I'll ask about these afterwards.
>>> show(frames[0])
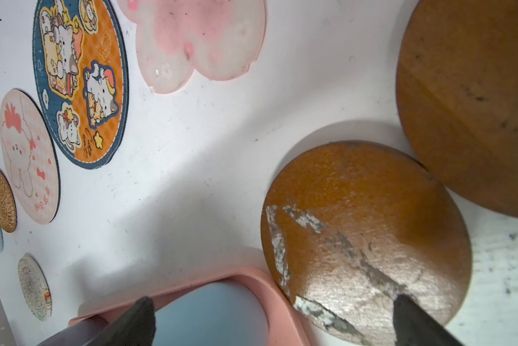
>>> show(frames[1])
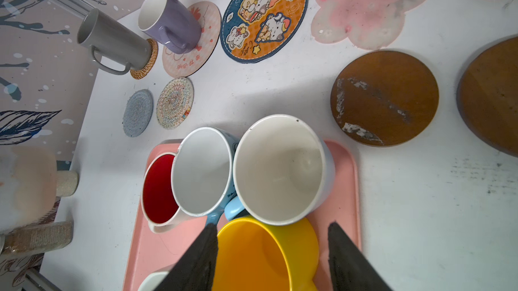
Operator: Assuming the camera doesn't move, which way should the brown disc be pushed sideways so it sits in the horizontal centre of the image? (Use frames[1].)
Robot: Left.
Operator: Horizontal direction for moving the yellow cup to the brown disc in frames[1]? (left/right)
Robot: Right.
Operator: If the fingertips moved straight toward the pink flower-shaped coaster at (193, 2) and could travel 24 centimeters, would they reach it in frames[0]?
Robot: Yes.
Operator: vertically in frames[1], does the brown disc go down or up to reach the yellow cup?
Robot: Down.
